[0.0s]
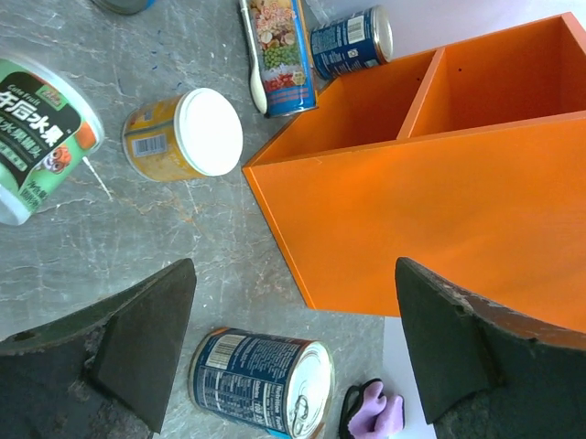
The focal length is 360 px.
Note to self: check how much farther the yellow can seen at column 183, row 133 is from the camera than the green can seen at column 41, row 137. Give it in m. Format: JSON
{"value_m": 0.073}
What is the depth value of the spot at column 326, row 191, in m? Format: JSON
{"value_m": 0.384}
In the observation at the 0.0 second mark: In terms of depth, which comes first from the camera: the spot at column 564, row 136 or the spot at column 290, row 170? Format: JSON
{"value": "spot at column 564, row 136"}
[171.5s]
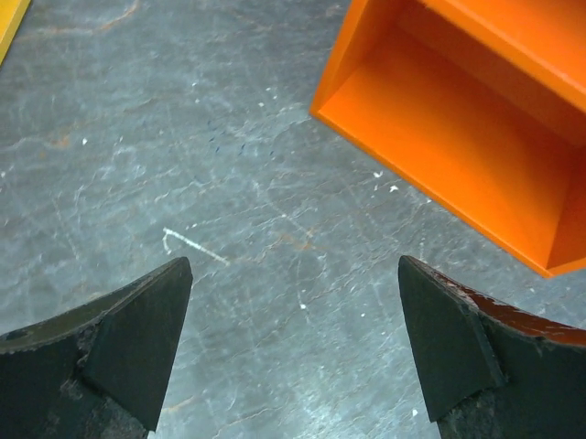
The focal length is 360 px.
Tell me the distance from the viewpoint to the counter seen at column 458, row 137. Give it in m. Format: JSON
{"value_m": 0.460}
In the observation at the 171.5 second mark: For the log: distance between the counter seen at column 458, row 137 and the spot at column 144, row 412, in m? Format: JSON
{"value_m": 0.465}
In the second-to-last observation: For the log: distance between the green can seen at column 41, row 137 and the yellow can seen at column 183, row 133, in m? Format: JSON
{"value_m": 0.090}
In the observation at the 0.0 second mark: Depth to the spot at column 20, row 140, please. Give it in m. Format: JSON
{"value_m": 0.171}
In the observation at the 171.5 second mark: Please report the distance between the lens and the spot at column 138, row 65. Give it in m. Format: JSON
{"value_m": 0.400}
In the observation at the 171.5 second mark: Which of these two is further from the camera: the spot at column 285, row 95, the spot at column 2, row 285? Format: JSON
{"value": "spot at column 285, row 95"}
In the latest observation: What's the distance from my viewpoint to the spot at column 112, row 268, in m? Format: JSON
{"value_m": 0.308}
